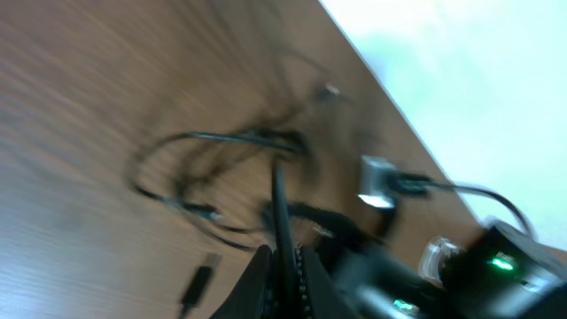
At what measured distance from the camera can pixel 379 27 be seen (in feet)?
1.277

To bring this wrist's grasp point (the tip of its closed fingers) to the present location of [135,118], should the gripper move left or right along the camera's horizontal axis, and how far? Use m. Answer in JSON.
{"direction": "left", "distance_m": 0.148}

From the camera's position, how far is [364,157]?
19.90 inches

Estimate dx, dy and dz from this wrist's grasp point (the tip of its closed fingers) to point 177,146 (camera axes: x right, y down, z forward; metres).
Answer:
(-0.116, -0.048, 0.217)

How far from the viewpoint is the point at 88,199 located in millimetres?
269

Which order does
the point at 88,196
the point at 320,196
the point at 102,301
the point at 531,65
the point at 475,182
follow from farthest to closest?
1. the point at 475,182
2. the point at 320,196
3. the point at 531,65
4. the point at 102,301
5. the point at 88,196

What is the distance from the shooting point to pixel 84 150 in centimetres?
26.2

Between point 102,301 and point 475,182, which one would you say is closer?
point 102,301

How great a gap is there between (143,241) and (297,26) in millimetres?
323

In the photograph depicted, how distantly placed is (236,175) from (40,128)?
193 millimetres

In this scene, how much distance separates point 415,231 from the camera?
0.652 metres

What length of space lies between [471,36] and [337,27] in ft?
0.579

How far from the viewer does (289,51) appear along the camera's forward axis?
381 mm

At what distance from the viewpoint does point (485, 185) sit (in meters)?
0.646

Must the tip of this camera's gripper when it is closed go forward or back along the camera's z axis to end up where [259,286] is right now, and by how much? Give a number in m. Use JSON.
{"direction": "back", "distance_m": 0.029}

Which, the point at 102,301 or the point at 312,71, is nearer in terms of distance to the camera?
the point at 102,301

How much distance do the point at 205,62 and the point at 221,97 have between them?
42 mm

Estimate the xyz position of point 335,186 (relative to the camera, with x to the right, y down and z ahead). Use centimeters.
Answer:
(8.1, 4.4, 47.1)

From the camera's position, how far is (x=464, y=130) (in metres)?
0.502

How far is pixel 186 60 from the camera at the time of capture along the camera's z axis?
30.5 centimetres

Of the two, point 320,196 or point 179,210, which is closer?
point 179,210

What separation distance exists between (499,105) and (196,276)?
0.471 metres

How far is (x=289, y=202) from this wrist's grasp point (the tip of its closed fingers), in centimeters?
32.2

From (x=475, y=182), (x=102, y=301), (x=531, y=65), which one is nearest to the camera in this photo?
(x=102, y=301)

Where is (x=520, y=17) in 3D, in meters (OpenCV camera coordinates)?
(0.237, -0.144, 0.287)

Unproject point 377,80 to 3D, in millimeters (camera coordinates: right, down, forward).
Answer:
(159, -138, 496)

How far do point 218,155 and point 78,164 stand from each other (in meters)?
0.137
